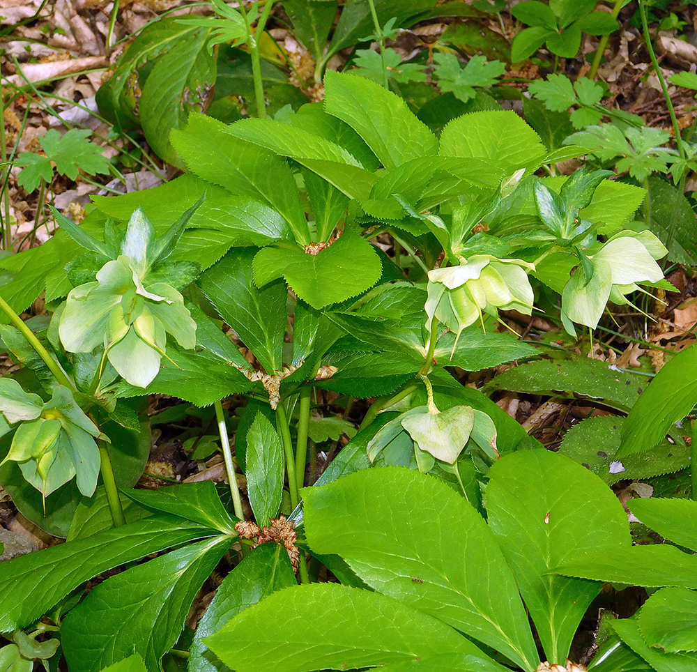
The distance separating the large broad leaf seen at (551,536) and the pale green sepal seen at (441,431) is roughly 66 millimetres.
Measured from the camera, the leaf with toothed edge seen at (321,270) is 477 millimetres away.
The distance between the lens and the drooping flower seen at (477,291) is 406 millimetres.
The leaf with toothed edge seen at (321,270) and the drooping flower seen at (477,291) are 97 millimetres apart.
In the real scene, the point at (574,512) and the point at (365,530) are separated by 94 millimetres, point to point.
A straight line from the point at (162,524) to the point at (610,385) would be 301 millimetres long.
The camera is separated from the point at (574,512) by 443 millimetres.
